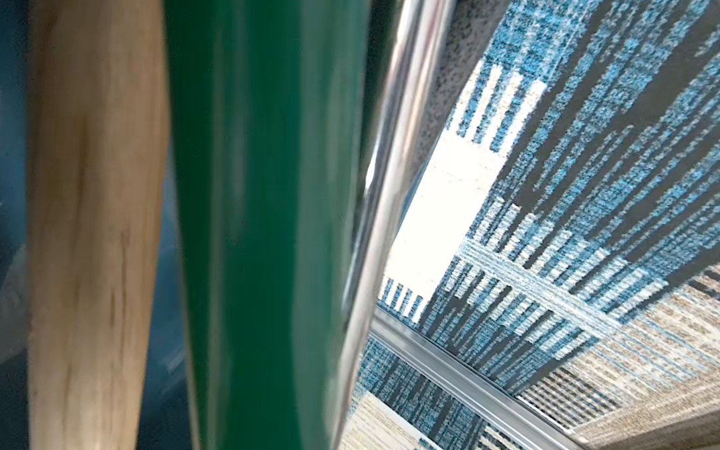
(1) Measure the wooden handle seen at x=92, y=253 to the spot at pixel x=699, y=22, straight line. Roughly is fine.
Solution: 303 mm
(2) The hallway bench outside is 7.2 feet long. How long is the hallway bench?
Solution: The hallway bench is 7.2 feet long.
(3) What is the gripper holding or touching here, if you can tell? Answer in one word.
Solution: Unclear
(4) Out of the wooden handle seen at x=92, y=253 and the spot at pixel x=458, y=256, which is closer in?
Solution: The wooden handle seen at x=92, y=253
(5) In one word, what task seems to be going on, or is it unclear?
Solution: Unclear
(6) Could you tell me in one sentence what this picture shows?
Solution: A blurry wooden piece, a glossy green surface and a shiny metal bar appear close to the camera, with a blue, black, white and beige patterned surface crossed by a metal strip on the right.
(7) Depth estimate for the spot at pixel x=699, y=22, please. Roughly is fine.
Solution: 264 mm
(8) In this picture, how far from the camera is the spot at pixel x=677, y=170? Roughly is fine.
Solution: 323 mm
